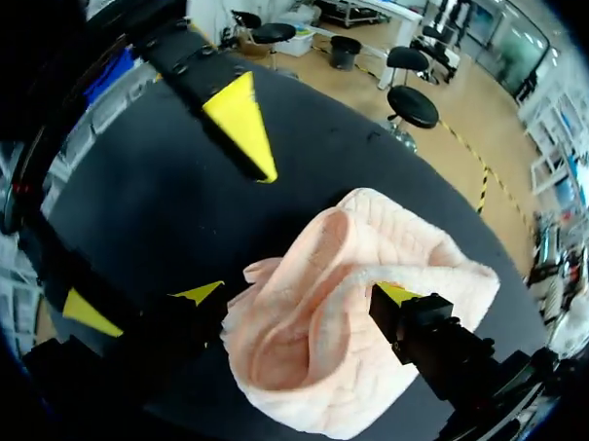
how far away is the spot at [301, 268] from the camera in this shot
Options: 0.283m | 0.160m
0.160m
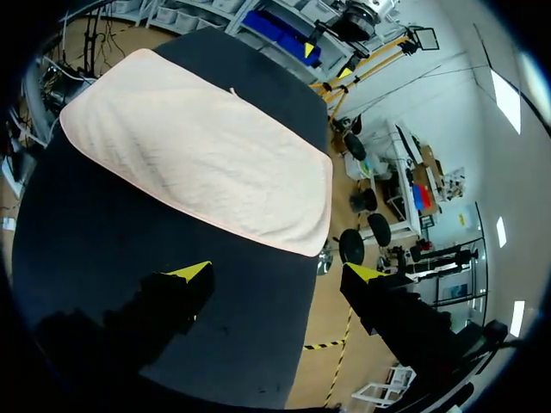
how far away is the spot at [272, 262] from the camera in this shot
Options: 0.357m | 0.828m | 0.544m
0.357m
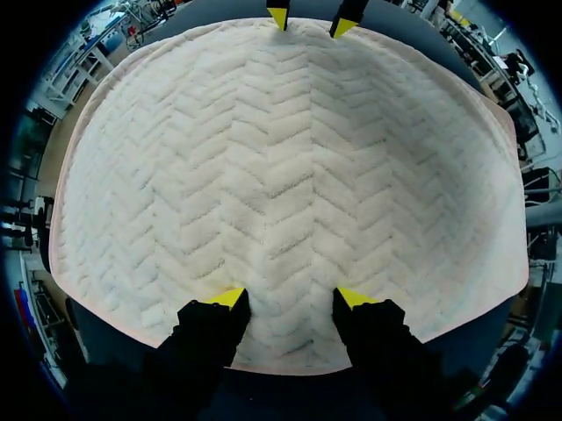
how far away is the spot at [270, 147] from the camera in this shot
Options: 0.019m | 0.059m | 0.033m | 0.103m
0.103m
